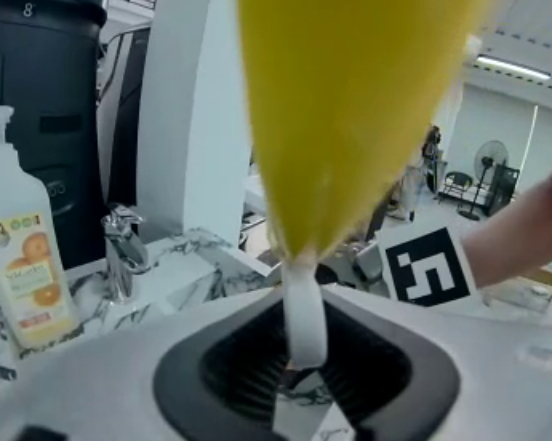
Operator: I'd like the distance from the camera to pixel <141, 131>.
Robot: About 57.0 cm
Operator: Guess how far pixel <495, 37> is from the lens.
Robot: About 195.5 cm
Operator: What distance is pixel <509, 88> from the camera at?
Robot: About 288.1 cm
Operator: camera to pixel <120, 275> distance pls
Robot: About 36.4 cm
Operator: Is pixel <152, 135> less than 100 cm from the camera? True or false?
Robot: True
